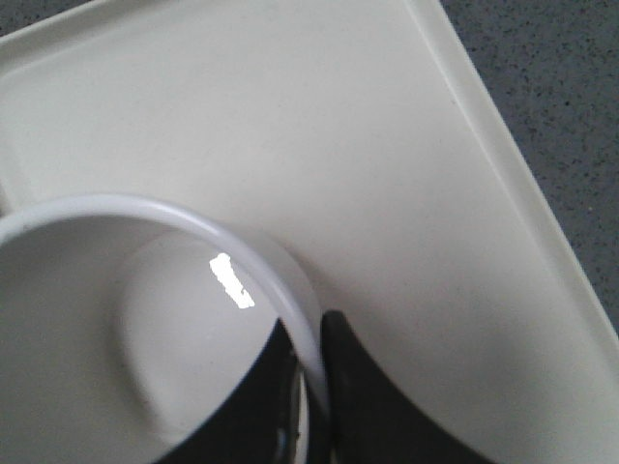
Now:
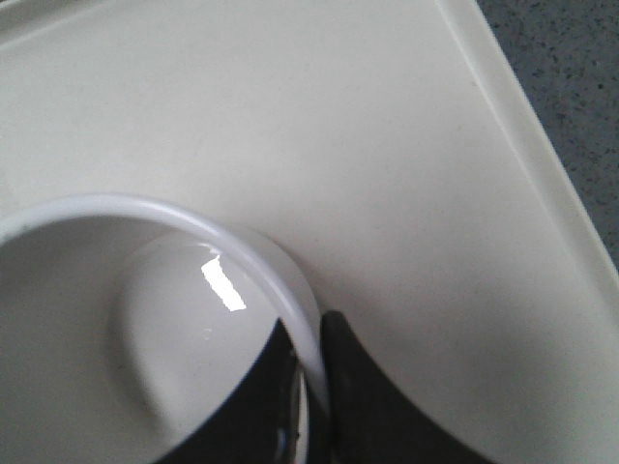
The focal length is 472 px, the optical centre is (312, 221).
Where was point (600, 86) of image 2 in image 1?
[566, 103]
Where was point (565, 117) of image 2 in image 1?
[536, 131]
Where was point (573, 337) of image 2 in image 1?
[547, 329]
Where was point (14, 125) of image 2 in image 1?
[36, 140]
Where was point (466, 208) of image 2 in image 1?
[449, 213]
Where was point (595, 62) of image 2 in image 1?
[562, 82]
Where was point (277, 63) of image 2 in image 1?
[277, 83]
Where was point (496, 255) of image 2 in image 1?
[477, 255]
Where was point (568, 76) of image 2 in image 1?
[538, 95]
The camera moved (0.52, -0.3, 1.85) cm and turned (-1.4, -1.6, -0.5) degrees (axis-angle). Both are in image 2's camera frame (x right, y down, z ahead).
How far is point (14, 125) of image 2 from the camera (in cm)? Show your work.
Match in image 1: (36, 140)
Lens distortion: small
Corrected for the turn = (36, 140) rotated by (1.4, 1.6, 0.5) degrees = (53, 127)
Shift in x = 53 - 14 = 39 px
Pixels from centre = 53 - 312 = -259 px
Depth = (focal length * move right - pixels from centre * move ahead) / shift = (472 * 0.52 - (-259) * 1.85) / 39 = (245.44 - (-479.15)) / 39 = 724.59 / 39 = 18.6 cm
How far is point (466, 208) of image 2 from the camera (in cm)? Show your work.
Match in image 1: (449, 213)
Lens distortion: small
Corrected for the turn = (449, 213) rotated by (1.4, 1.6, 0.5) degrees = (464, 203)
Shift in y = 203 - 208 = -5 px, too small to triangulate
Estimated depth: about 19.0 cm
